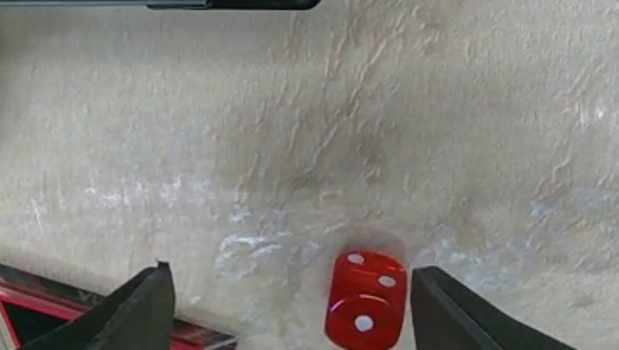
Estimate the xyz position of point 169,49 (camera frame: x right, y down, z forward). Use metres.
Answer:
(-0.032, -0.029, 0.166)

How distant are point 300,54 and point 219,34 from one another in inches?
0.75

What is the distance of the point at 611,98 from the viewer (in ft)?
0.530

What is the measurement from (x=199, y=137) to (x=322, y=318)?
57 millimetres

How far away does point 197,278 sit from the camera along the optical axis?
190 millimetres

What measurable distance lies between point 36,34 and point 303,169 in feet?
0.231

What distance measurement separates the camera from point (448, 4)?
0.156 metres

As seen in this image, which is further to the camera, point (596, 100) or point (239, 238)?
point (239, 238)

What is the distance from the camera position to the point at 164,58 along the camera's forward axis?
6.59 inches

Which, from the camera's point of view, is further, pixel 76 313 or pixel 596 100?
pixel 76 313

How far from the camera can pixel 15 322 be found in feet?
0.627

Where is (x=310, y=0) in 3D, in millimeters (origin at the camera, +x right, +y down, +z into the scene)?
(0, -26, 108)

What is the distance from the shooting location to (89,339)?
3.92 inches

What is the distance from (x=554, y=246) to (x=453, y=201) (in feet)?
0.088

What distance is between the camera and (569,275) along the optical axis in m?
0.180

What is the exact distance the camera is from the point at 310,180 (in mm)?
176

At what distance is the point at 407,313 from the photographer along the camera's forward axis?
0.185 meters

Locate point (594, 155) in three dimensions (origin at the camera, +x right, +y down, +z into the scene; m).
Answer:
(0.065, -0.005, 0.167)

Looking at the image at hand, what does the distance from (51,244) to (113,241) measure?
1.7 cm

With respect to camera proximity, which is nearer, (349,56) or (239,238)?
(349,56)

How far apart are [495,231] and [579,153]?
0.027 m
